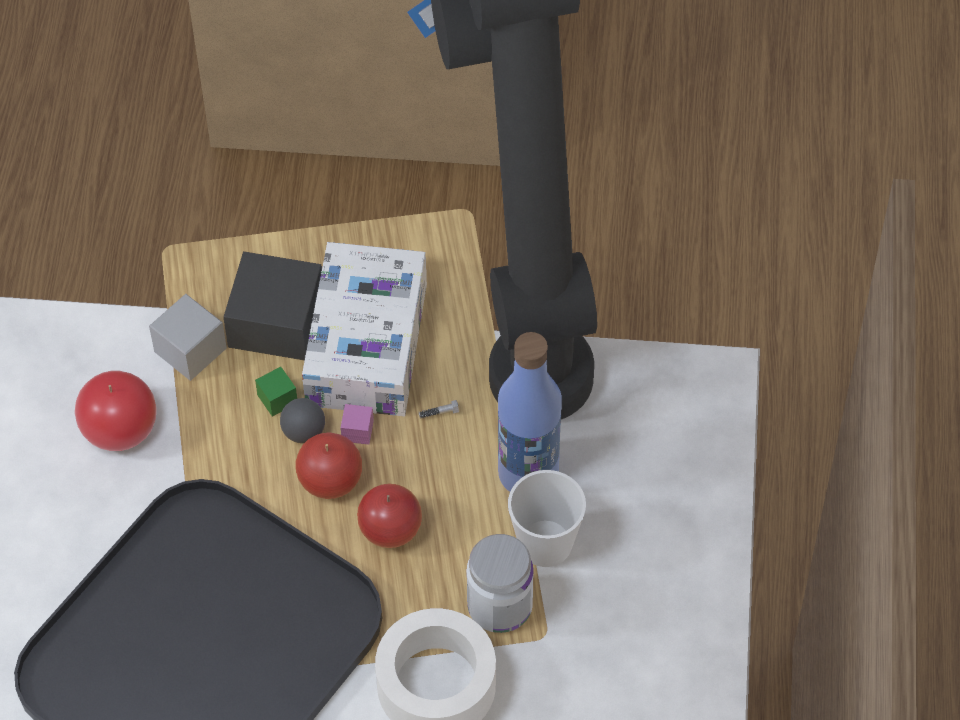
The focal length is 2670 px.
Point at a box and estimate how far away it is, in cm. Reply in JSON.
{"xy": [272, 305], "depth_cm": 267.8}
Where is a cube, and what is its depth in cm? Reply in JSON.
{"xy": [275, 390], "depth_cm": 265.9}
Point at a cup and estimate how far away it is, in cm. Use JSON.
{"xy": [547, 515], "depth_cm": 260.2}
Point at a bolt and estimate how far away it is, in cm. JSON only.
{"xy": [440, 410], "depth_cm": 266.9}
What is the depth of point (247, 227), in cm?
365.7
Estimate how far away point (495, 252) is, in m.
3.633
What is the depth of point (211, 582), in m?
2.575
